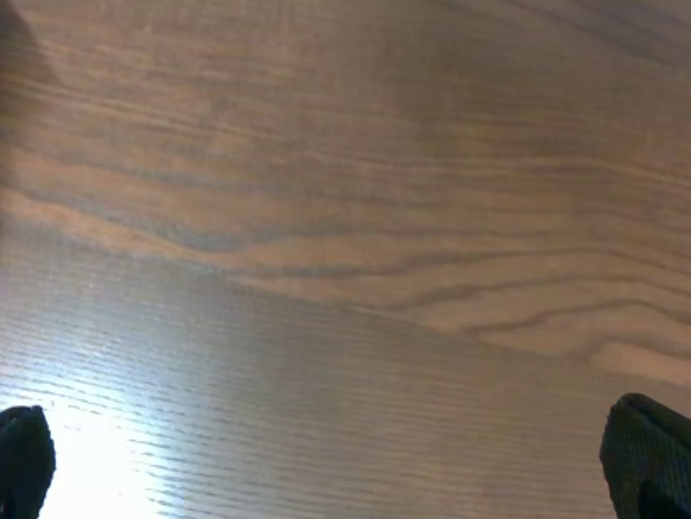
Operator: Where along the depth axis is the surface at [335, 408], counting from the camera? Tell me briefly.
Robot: Roughly 324 millimetres.
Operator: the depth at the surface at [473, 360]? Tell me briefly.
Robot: Looks like 332 millimetres.
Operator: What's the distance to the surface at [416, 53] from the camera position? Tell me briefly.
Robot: The depth is 331 millimetres.
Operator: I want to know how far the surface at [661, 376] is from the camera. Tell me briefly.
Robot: About 343 millimetres.
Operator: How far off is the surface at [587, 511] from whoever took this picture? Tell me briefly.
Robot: Estimated at 337 millimetres.
